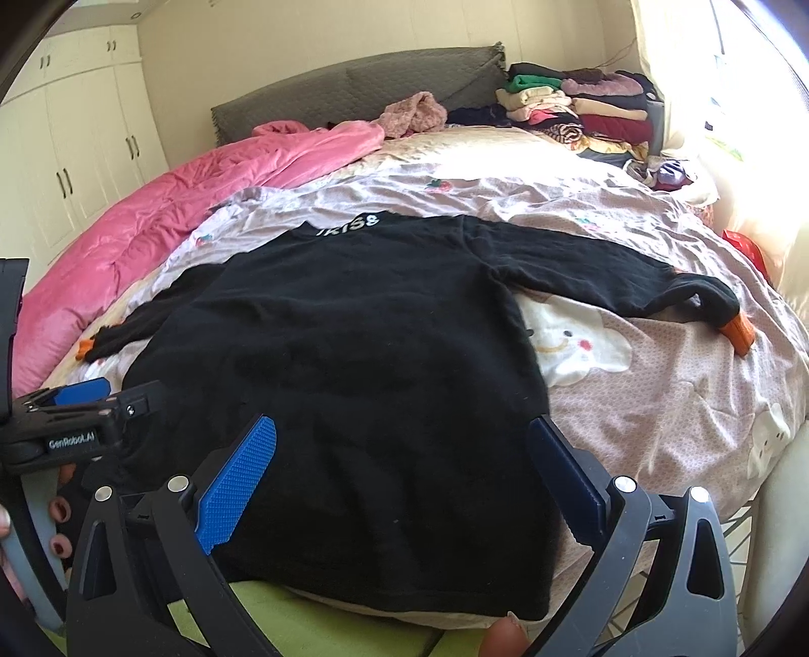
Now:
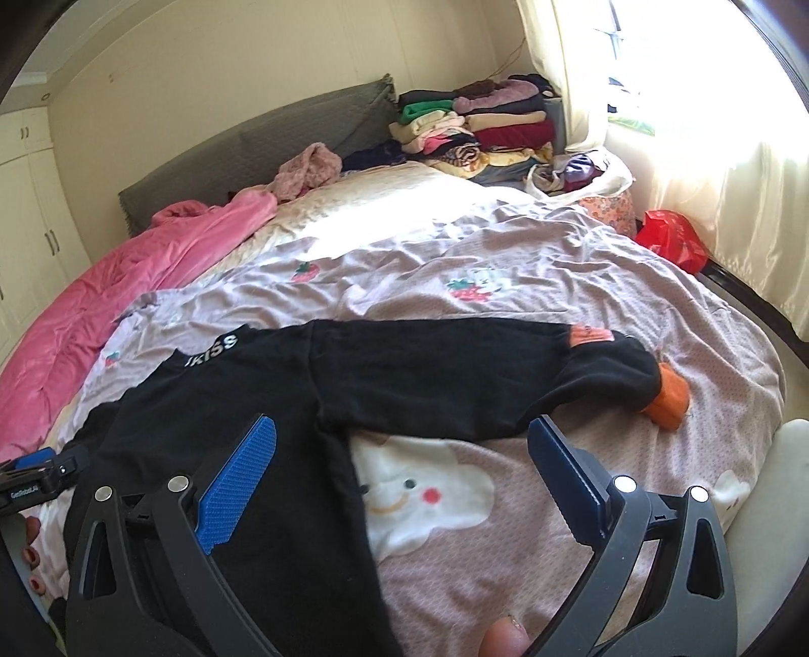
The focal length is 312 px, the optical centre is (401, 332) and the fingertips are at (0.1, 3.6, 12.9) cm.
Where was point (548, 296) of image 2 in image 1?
[655, 245]
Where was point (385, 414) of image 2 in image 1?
[549, 279]
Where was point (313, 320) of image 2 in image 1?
[463, 215]
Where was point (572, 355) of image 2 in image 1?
[677, 278]
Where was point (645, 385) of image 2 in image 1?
[729, 303]
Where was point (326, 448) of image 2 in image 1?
[498, 293]
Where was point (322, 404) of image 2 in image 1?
[489, 265]
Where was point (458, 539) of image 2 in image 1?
[608, 380]
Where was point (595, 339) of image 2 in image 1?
[692, 274]
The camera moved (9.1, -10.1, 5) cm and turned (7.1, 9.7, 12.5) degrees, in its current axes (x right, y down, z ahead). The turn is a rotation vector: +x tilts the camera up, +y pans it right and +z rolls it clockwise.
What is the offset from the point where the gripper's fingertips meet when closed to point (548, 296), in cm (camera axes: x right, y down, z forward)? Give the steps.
Same point in image 1: (655, 245)
Lens distortion: too large to triangulate
Depth ≈ 32.2 cm
Right of the camera ≈ 16.6 cm
Down from the camera ≈ -4.0 cm
From the fingertips = (right, down, depth) − fingertips = (16.6, -4.0, 32.2) − (0.1, 3.6, 12.9) = (16.5, -7.6, 19.3) cm
Between the fingers? no
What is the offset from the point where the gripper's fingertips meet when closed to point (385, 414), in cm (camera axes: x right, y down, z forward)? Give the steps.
Same point in image 1: (549, 279)
Lens distortion: too large to triangulate
Depth ≈ 23.3 cm
Right of the camera ≈ -1.3 cm
Down from the camera ≈ 6.3 cm
From the fingertips = (right, down, depth) − fingertips = (-1.3, 6.3, 23.3) − (0.1, 3.6, 12.9) = (-1.4, 2.7, 10.4) cm
Between the fingers? no
